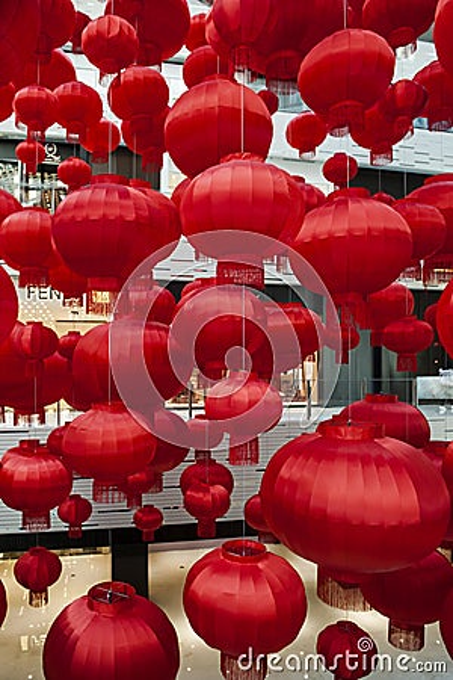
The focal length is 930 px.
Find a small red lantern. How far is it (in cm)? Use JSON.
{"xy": [110, 44], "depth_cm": 418.1}
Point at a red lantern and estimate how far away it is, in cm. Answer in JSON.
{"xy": [357, 245], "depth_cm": 344.9}
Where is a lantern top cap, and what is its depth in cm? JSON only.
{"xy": [243, 550], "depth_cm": 412.9}
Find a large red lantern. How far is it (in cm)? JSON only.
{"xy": [216, 126], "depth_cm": 363.7}
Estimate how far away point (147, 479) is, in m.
5.355
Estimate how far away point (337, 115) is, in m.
3.667
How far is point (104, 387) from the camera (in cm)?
428.5
